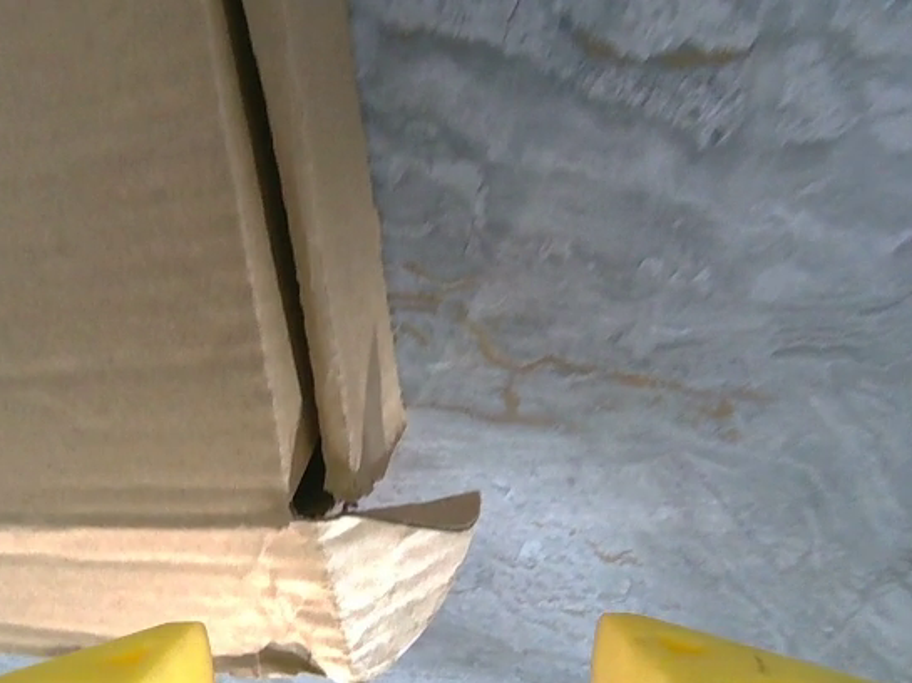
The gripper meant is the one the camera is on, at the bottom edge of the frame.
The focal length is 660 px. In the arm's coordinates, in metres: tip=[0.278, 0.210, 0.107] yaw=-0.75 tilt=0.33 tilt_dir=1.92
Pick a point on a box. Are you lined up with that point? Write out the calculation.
Box: at (128, 367)
Where the gripper would land: (499, 437)
Error right in the image ≈ -0.065 m
Error up in the image ≈ 0.032 m
Image right, in the arm's axes = (cos(yaw), sin(yaw)) = (cos(-0.75), sin(-0.75)) = (0.732, -0.682)
Image up, in the arm's axes = (-sin(yaw), cos(yaw)) = (0.682, 0.732)
Move = error right * image right + error up * image up = -0.065 * (0.732, -0.682) + 0.032 * (0.682, 0.732) = (-0.026, 0.068) m
Target = tip + move = (0.278, 0.210) + (-0.026, 0.068) = (0.252, 0.278) m
Distance to move = sqrt((-0.026)^2 + 0.068^2) = 0.073 m
Lined up (within 0.02 m)? 0.073 >= 0.02, so no
